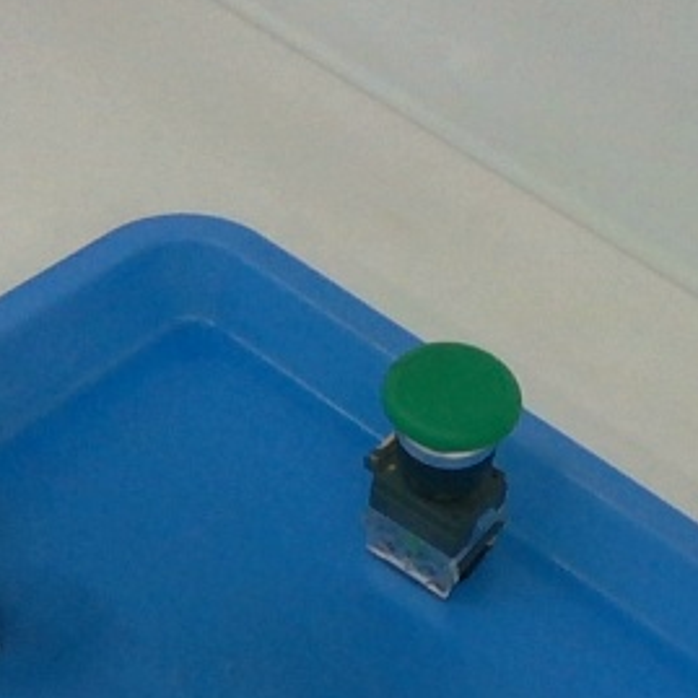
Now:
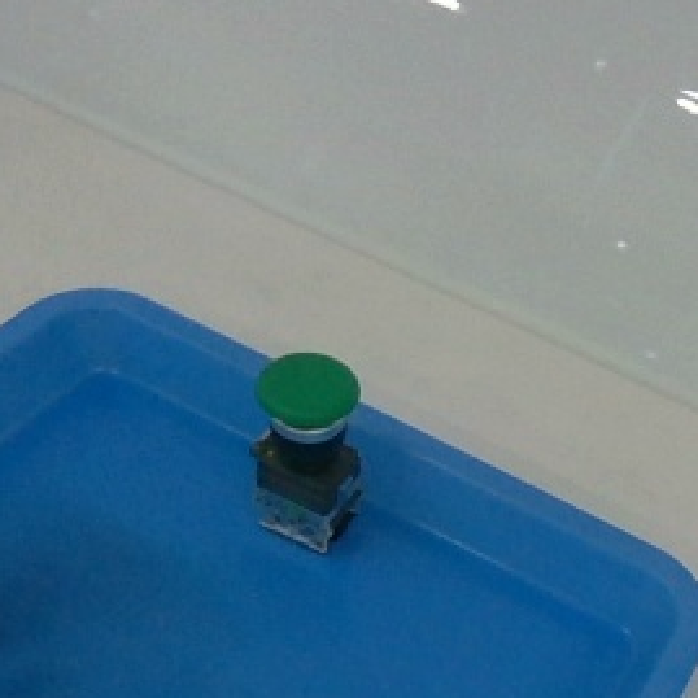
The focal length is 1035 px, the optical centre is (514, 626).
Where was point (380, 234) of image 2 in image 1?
[555, 172]
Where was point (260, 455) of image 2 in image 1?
[378, 469]
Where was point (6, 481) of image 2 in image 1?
[58, 457]
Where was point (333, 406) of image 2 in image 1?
[482, 426]
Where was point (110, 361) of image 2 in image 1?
[206, 310]
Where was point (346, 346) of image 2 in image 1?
[505, 320]
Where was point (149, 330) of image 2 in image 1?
[256, 277]
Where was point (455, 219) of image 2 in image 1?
[653, 162]
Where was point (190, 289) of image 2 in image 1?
[316, 222]
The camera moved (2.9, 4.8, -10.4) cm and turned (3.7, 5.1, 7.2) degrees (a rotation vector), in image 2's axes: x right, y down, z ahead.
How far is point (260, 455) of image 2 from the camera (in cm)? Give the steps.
Same point in image 1: (378, 469)
Lens distortion: small
Corrected for the turn = (378, 469) rotated by (-3.7, -5.1, -7.2) degrees = (270, 559)
Shift in y = 559 - 455 = 104 px
Pixels from centre = 559 - 626 = -67 px
Depth = (focal length * move down - pixels from centre * move ahead) / shift = (1035 * 4.8 - (-67) * (-10.4)) / 104 = (4968 - 696.8) / 104 = 4271.2 / 104 = 41.1 cm
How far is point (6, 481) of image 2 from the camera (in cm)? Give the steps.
Same point in image 1: (58, 457)
Lens distortion: small
Corrected for the turn = (58, 457) rotated by (-3.7, -5.1, -7.2) degrees = (-67, 585)
Shift in y = 585 - 481 = 104 px
Pixels from centre = 585 - 626 = -41 px
Depth = (focal length * move down - pixels from centre * move ahead) / shift = (1035 * 4.8 - (-41) * (-10.4)) / 104 = (4968 - 426.4) / 104 = 4541.6 / 104 = 43.7 cm
